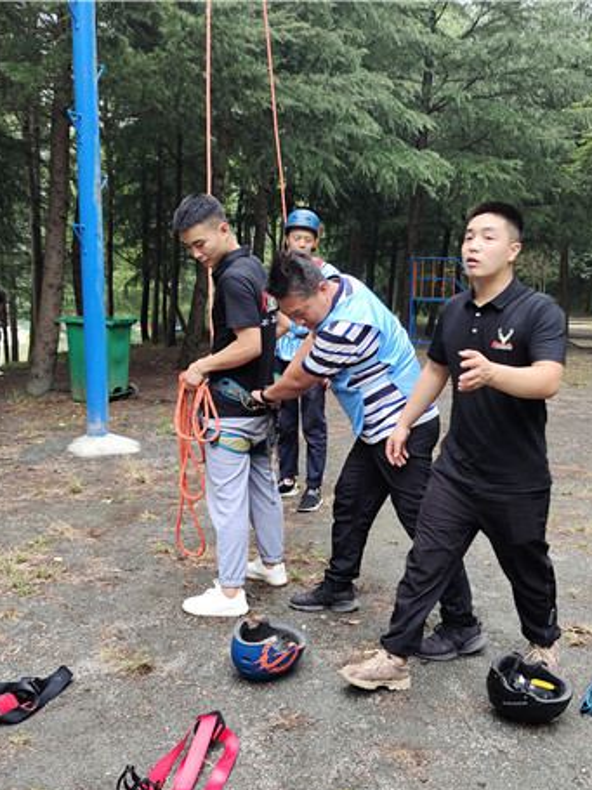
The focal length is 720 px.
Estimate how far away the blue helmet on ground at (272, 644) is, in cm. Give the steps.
Opposite edges: (230, 648), (305, 648)
Actual span ≈ 31.9 cm
Span in pixels = 305 - 230 = 75 px
Distance from the camera = focal length * actual span / span in pixels = 720 * 31.9 / 75 = 306.2 cm
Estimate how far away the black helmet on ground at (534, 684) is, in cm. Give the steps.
Opposite edges: (486, 689), (572, 689)
Actual span ≈ 33.2 cm
Span in pixels = 572 - 486 = 86 px
Distance from the camera = focal length * actual span / span in pixels = 720 * 33.2 / 86 = 278.0 cm
